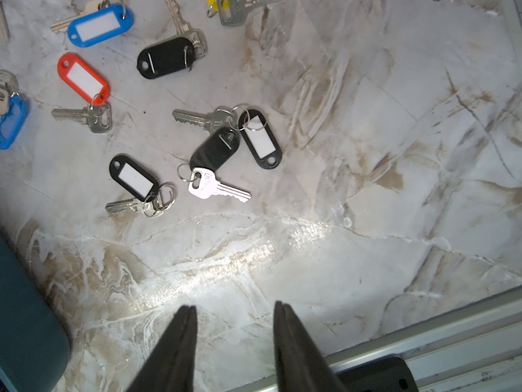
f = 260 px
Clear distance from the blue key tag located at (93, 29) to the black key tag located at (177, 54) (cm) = 1.7
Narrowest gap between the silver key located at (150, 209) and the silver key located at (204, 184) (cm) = 2.6
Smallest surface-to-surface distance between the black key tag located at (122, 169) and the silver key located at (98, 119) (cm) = 2.1
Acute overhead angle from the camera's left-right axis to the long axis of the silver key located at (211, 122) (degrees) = 1
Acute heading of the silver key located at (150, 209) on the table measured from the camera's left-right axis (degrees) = 2
